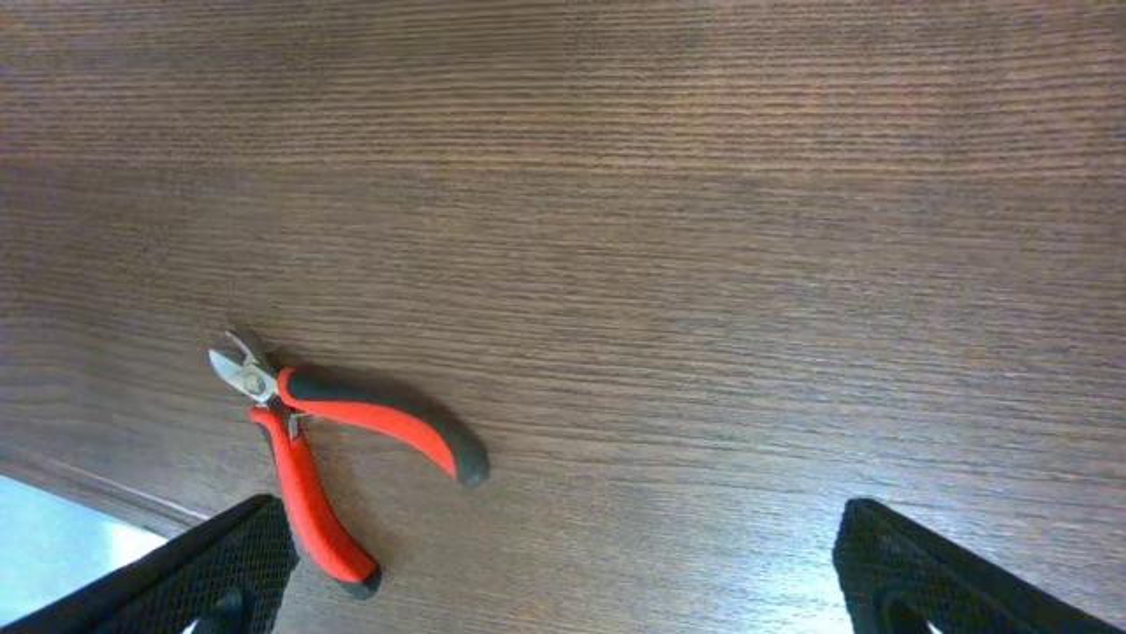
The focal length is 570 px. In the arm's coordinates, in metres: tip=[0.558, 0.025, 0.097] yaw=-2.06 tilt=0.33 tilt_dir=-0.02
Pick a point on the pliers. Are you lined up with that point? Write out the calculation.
Pliers: at (291, 393)
Spot straight below the gripper: (604, 377)
Error right in the picture ≈ -0.111 m
Error up in the picture ≈ -0.009 m
Picture right, in the arm's axes = (cos(yaw), sin(yaw)) = (cos(-2.06), sin(-2.06)) = (-0.470, -0.883)
Picture up, in the arm's axes = (-sin(yaw), cos(yaw)) = (0.883, -0.470)
Move = error right * picture right + error up * picture up = -0.111 * (-0.470, -0.883) + (-0.009) * (0.883, -0.470) = (0.044, 0.102) m
Target = tip + move = (0.558, 0.025) + (0.044, 0.102) = (0.602, 0.127) m
Distance to move = sqrt(0.044^2 + 0.102^2) = 0.111 m
Lined up (within 0.02 m)? 0.111 >= 0.02, so no
